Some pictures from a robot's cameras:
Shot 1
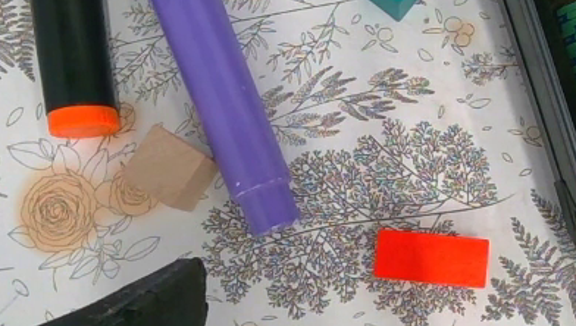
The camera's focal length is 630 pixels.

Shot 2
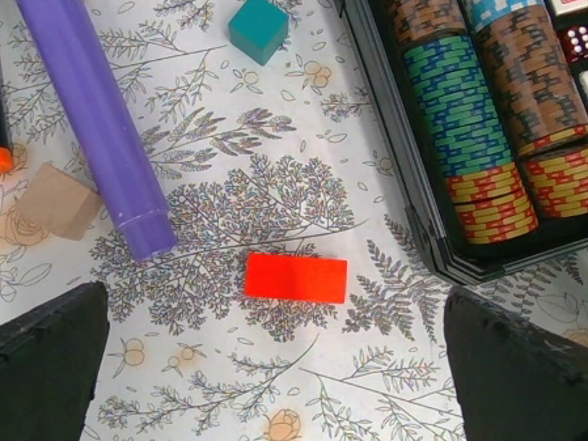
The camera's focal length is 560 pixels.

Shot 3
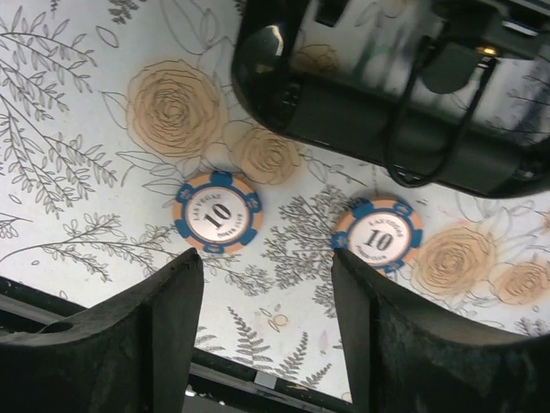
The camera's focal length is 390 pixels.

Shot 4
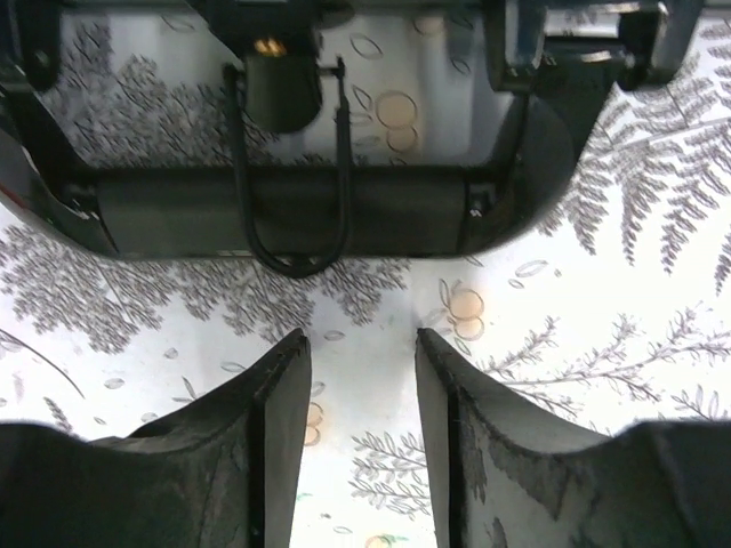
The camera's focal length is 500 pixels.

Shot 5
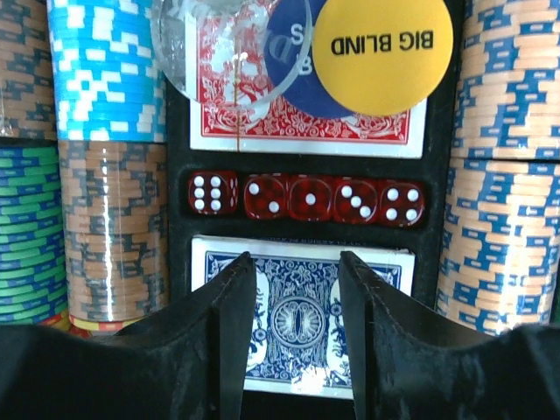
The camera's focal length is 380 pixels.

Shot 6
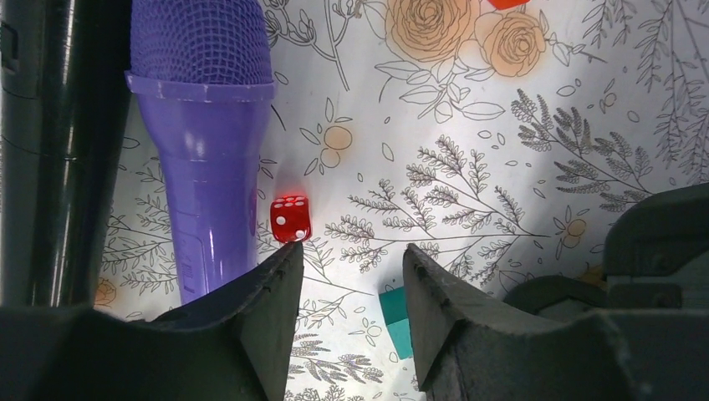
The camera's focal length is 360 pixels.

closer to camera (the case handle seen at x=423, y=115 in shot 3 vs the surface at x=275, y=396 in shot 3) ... The case handle seen at x=423, y=115 in shot 3.
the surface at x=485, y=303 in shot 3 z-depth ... 0.202 m.
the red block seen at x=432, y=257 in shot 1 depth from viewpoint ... 0.297 m.
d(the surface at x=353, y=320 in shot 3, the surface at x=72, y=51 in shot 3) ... 0.138 m.
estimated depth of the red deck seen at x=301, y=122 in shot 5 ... 0.142 m.
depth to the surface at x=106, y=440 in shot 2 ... 0.309 m.
